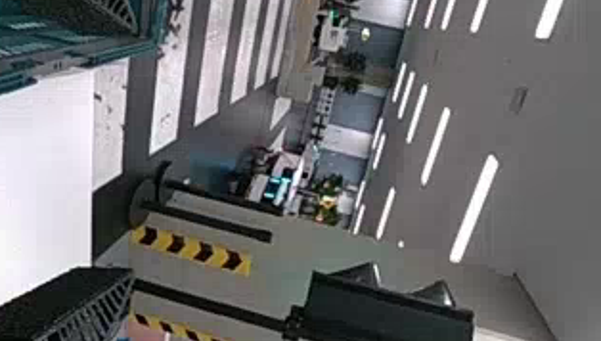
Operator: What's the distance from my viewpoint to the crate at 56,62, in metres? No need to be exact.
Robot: Somewhere near 0.3 metres.
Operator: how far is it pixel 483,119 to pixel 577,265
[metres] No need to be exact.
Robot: About 2.5 metres.
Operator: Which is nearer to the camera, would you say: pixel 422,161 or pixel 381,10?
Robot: It's pixel 422,161.
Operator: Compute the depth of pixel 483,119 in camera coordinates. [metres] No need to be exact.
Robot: I'd say 4.7 metres.
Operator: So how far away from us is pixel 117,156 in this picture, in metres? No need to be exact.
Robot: I'd say 2.2 metres.
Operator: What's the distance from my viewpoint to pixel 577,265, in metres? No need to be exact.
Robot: 2.5 metres from the camera.
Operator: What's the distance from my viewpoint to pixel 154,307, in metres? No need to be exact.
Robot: Maybe 2.8 metres.
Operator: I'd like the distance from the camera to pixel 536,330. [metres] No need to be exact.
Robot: It's 2.6 metres away.
